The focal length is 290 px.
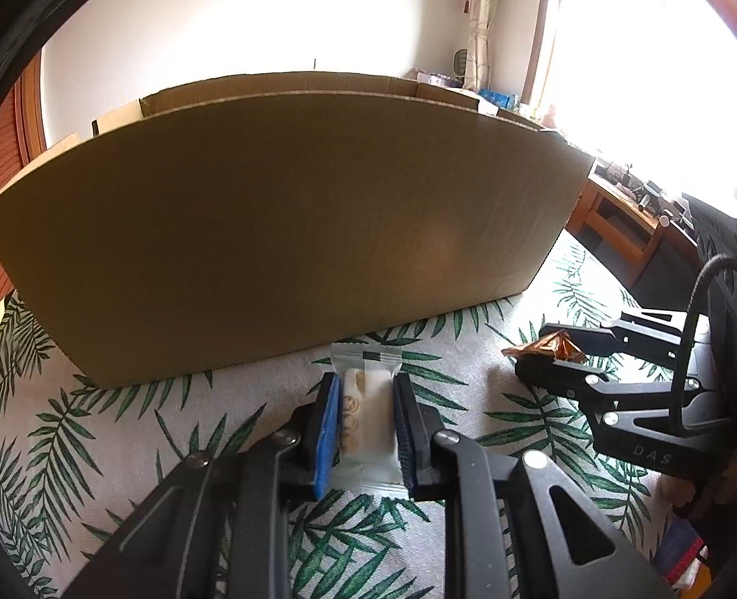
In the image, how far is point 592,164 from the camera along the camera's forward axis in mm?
121

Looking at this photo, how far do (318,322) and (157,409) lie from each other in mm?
95

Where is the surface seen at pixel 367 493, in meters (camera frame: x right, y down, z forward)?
(-0.001, 0.076, 0.096)

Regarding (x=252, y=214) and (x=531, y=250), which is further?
(x=531, y=250)

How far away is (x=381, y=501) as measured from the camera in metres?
0.100

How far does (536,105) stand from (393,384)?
1.958 metres

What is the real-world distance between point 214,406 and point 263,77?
0.275m

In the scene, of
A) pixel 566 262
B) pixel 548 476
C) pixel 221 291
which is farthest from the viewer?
pixel 566 262

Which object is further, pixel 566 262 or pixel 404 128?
pixel 566 262

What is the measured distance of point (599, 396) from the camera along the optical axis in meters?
0.094

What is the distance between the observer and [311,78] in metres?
0.221

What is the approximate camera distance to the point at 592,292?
0.227 meters

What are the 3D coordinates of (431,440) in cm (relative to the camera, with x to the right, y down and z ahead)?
(1.8, 4.0, 7.6)

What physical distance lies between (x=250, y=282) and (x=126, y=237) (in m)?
0.048

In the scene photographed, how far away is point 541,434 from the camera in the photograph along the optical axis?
0.412ft

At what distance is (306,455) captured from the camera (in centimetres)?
7.1

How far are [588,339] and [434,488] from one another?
0.144 meters

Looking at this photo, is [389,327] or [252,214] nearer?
[252,214]

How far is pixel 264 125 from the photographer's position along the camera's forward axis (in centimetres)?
6.1

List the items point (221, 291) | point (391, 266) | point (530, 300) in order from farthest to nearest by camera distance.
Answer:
point (530, 300) > point (391, 266) > point (221, 291)

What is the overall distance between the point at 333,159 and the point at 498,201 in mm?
79

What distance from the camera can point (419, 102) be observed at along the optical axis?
0.071 m

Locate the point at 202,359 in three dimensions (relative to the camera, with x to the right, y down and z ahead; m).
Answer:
(-0.079, 0.028, 0.119)
